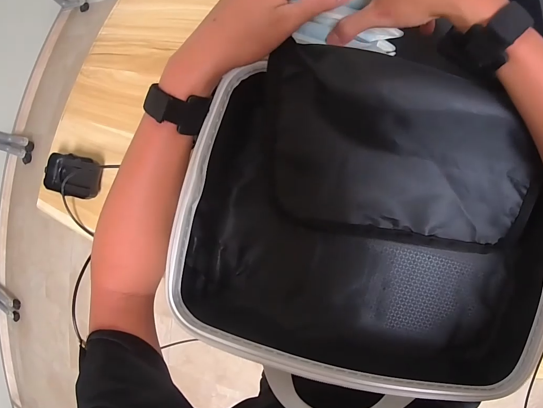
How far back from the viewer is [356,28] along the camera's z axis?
0.818 ft

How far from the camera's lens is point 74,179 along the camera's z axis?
0.36 m

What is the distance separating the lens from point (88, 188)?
1.174 ft

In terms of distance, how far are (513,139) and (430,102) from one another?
86mm

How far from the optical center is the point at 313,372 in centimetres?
23.4

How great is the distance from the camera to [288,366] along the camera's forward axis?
0.24 meters

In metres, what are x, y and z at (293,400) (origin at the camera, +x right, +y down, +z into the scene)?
(0.015, 0.182, 0.261)

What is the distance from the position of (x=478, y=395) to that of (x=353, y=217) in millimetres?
208

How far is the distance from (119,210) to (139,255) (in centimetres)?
4.4

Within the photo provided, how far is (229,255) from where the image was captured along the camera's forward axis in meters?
0.33

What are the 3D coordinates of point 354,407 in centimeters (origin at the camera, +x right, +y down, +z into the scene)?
(7.0, 19.3, 25.3)

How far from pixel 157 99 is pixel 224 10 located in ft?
0.30

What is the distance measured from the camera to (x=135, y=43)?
39.1 centimetres

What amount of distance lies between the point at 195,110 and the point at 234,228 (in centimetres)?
12.6

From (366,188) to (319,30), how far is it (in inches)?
6.38

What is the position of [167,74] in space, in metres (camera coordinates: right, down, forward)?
(-0.093, -0.110, 0.255)

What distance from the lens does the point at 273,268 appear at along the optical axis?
324 mm

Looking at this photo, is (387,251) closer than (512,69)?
No

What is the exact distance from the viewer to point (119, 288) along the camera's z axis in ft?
0.93
